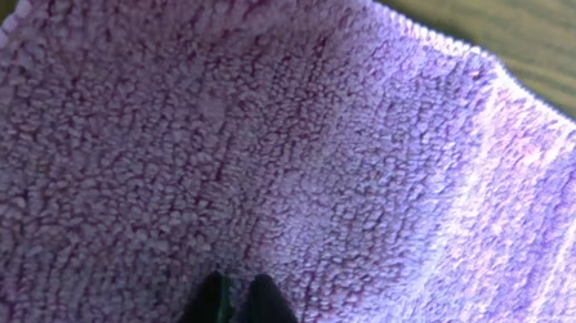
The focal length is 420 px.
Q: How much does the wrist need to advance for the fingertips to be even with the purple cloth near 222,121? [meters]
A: 0.011 meters.
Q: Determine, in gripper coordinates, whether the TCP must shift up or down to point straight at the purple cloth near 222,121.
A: Up.
